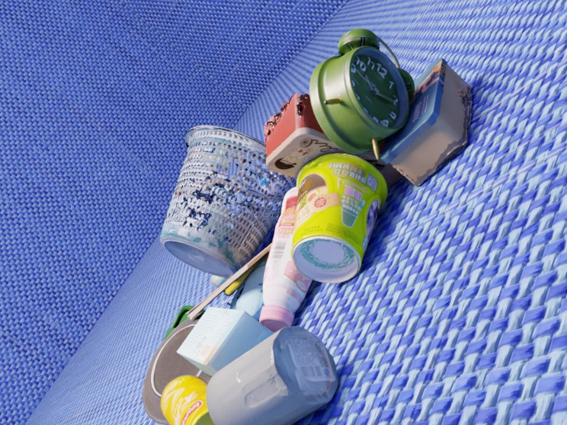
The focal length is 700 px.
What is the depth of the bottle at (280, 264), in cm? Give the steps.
Opposite edges: (295, 186), (277, 330)
Actual size across the view ~ 18.5 cm
Size in pixels = sqrt((295 - 277)**2 + (330 - 186)**2) = 145 px
Depth = focal length * actual size / size in pixels = 700 * 18.5 / 145 = 89.3 cm
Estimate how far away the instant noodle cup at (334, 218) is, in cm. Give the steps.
Opposite edges: (339, 153), (339, 283)
Actual size across the view ~ 15.1 cm
Size in pixels = 283 - 153 = 130 px
Depth = focal length * actual size / size in pixels = 700 * 15.1 / 130 = 81.3 cm
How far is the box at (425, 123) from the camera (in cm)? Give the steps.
Opposite edges: (460, 77), (406, 178)
Actual size across the view ~ 13.6 cm
Size in pixels = sqrt((460 - 406)**2 + (178 - 77)**2) = 115 px
Depth = focal length * actual size / size in pixels = 700 * 13.6 / 115 = 82.8 cm
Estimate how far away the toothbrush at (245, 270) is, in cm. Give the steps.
Opposite edges: (288, 206), (213, 282)
Actual size across the view ~ 20.2 cm
Size in pixels = sqrt((288 - 213)**2 + (282 - 206)**2) = 107 px
Depth = focal length * actual size / size in pixels = 700 * 20.2 / 107 = 132.1 cm
